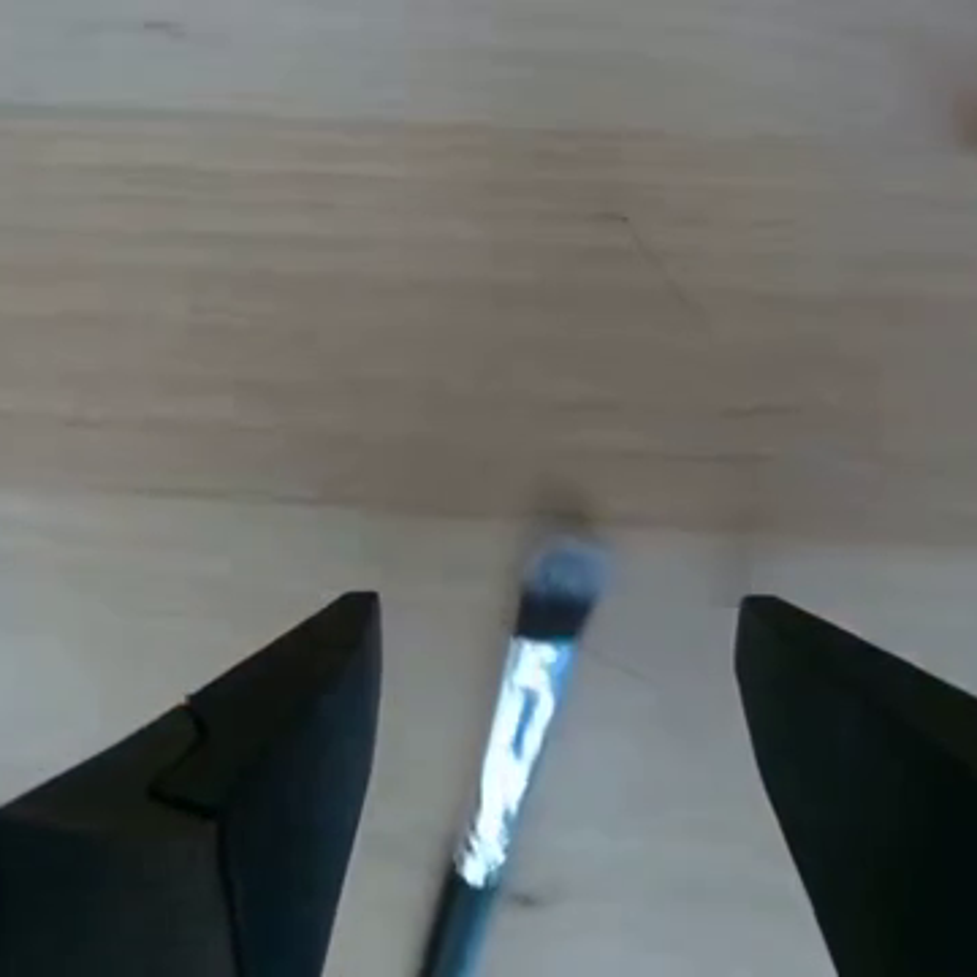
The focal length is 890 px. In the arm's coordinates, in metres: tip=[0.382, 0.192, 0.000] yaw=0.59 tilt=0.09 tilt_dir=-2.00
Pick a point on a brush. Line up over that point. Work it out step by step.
Brush: pixel (506, 761)
Going straight down, the gripper lands at: (572, 598)
Offset right in the image ≈ -0.008 m
Offset up in the image ≈ -0.026 m
Image right, in the arm's axes = (cos(yaw), sin(yaw)) = (cos(0.59), sin(0.59)) = (0.831, 0.556)
Image up, in the arm's axes = (-sin(yaw), cos(yaw)) = (-0.556, 0.831)
Move = offset right * image right + offset up * image up = -0.008 * (0.831, 0.556) + (-0.026) * (-0.556, 0.831) = (0.008, -0.026) m
Goal = tip + move = (0.382, 0.192) + (0.008, -0.026) = (0.390, 0.166) m
Length of the move = sqrt(0.008^2 + (-0.026)^2) = 0.027 m
Lined up before the move (within 0.02 m)? 0.027 >= 0.02, so no
